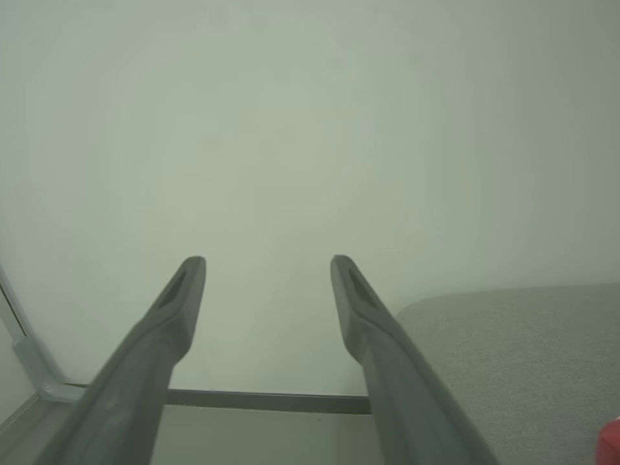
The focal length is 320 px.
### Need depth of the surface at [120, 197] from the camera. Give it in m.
0.591 m.

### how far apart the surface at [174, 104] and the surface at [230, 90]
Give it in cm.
10.3 cm.

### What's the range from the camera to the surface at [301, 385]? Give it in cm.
68.4 cm.

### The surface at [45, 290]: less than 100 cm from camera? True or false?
True.

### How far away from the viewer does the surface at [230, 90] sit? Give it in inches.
19.7 in.

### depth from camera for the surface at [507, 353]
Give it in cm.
34.6 cm.

